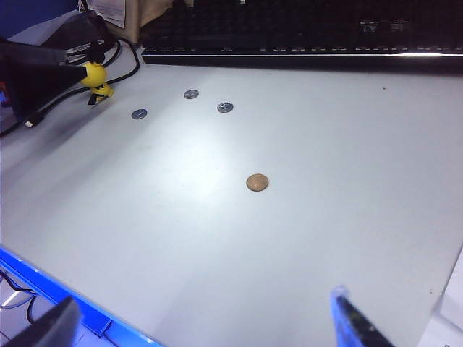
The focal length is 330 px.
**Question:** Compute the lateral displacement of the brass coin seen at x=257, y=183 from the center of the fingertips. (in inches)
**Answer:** Should be 1.0 inches to the right.

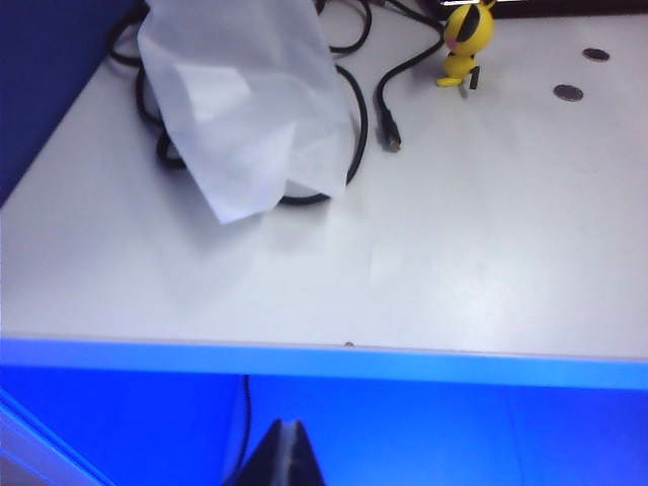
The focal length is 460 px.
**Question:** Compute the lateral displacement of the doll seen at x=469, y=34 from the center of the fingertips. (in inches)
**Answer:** Should be 3.5 inches to the right.

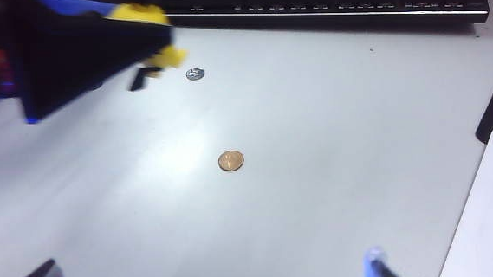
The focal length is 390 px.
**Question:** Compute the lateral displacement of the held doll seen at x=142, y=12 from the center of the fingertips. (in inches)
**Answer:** Should be 2.1 inches to the left.

